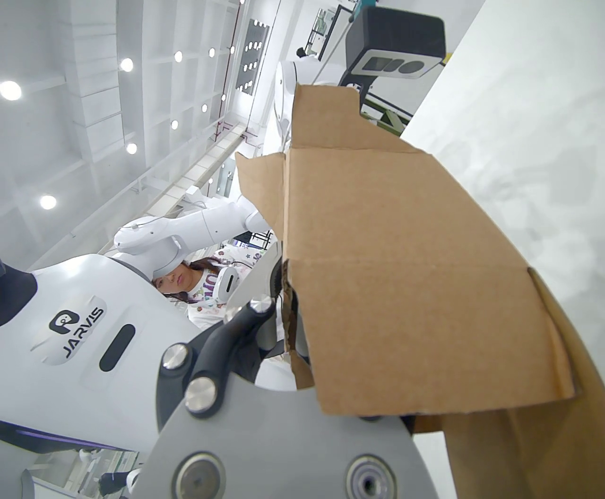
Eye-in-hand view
Estimate the real-world distance between the spot at pixel [339, 196] and the spot at pixel [237, 388]. Answer in mm. A rough figure will do.
78 millimeters.

If I'm looking through this camera, how far away is the spot at pixel [339, 196], in mm? A rough figure will do.
99 millimeters.

Which object, the spot at pixel [192, 175] or the spot at pixel [91, 89], has more distance to the camera?
The spot at pixel [192, 175].

What's the distance between the spot at pixel [338, 76] and the spot at pixel [91, 89], in mm? A rough figure will do.
5483 millimeters.

Using depth, how far is the spot at pixel [374, 376] from the spot at pixel [414, 271], in mm? A rough figure will do.
36 millimeters.

